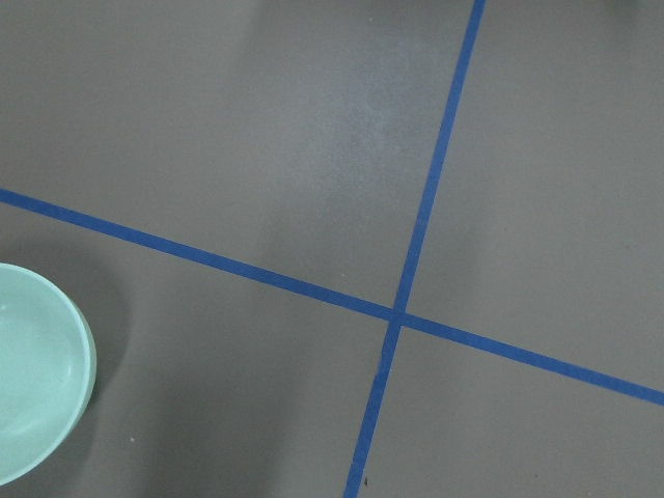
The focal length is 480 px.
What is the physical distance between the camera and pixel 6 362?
0.334m

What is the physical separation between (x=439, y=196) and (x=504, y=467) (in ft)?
0.694

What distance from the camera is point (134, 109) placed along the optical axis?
38.8 centimetres

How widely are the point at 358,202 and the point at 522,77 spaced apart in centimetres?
18.8

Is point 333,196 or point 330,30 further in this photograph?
point 330,30

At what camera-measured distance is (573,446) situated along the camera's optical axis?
1.178 ft

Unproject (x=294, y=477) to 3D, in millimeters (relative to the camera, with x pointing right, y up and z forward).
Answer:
(-27, -164, 340)

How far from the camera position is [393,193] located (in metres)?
0.390

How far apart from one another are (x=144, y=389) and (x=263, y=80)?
261 mm

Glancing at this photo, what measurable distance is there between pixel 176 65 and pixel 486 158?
0.270m

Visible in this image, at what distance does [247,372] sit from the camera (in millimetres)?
353

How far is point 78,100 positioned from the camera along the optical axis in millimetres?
386

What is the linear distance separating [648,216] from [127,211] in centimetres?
42.7

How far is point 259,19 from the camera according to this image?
414mm

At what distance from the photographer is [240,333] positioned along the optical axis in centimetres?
35.8

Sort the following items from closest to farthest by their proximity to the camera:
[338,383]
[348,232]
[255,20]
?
1. [338,383]
2. [348,232]
3. [255,20]

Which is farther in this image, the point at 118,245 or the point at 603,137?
the point at 603,137

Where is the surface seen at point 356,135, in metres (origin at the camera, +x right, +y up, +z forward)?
(0.020, 0.093, 0.398)

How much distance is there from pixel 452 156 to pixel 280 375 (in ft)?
0.738

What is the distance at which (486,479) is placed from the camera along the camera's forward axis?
0.350m

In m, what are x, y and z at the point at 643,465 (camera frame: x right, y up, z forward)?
(0.236, -0.165, 0.361)

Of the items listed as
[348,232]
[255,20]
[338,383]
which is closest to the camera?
[338,383]
